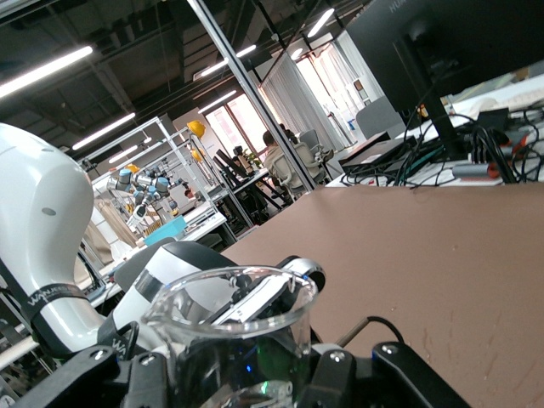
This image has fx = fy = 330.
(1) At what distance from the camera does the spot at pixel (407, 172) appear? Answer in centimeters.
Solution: Approx. 88.7 cm.
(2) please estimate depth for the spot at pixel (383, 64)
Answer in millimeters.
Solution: Approx. 979 mm.
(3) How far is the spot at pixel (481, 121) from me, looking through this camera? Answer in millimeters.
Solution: Approx. 804 mm.
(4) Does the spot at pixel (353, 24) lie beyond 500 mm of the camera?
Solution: Yes.
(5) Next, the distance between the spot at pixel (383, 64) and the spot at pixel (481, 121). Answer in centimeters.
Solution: Approx. 33.3 cm.
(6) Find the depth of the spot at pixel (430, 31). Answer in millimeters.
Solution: Approx. 780 mm.
